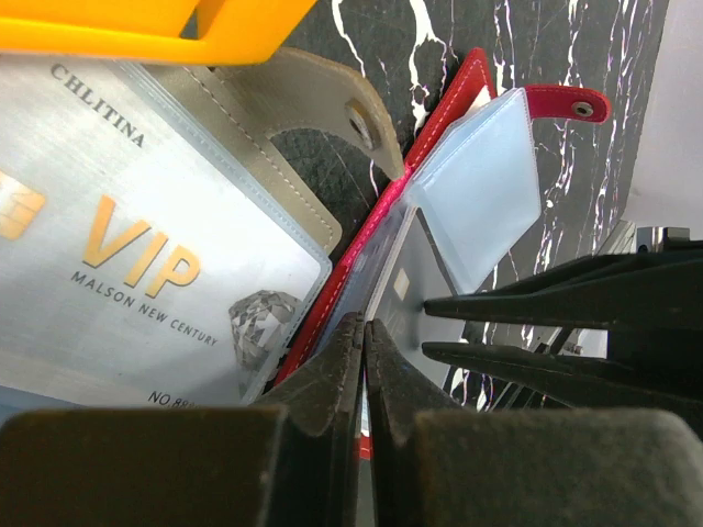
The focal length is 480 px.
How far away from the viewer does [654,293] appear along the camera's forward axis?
0.127 m

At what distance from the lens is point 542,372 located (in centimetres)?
15.0

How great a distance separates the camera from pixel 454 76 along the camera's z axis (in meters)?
0.185

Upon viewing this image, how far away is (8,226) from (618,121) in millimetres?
451

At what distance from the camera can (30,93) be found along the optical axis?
0.240 feet

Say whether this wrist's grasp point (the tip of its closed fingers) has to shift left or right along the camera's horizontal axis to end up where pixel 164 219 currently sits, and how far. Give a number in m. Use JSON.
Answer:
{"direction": "left", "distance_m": 0.041}

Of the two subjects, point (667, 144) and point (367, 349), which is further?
point (667, 144)

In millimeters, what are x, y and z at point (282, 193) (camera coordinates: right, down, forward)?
(-18, -18, 127)

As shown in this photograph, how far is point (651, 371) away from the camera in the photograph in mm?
143

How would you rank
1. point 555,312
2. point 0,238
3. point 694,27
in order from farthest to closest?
point 694,27 > point 555,312 > point 0,238

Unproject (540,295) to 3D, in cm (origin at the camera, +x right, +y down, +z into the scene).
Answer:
(6.1, 1.0, 15.1)

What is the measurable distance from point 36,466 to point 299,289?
0.101 meters

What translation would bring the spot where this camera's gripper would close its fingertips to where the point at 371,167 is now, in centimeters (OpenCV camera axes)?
(0.3, -5.2, 1.2)

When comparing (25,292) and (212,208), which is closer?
(25,292)

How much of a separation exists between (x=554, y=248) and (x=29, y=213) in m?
0.350

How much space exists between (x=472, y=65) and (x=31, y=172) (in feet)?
0.524

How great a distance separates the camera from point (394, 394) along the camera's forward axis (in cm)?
8.3

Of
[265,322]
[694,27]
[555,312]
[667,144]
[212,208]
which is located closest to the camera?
[212,208]

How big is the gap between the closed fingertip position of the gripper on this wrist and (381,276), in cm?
1.6

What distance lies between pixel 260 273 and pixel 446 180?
3.43 inches

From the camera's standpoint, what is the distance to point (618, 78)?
365 mm

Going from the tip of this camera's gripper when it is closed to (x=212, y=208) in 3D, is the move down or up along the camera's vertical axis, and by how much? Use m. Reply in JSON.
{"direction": "up", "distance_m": 0.031}

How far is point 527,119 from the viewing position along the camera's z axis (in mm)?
195

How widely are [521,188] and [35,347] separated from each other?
196 mm

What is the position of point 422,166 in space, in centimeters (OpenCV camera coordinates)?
(2.6, -3.5, 17.1)

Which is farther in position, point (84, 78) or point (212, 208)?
point (212, 208)

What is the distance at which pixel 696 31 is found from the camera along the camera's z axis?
43.3cm
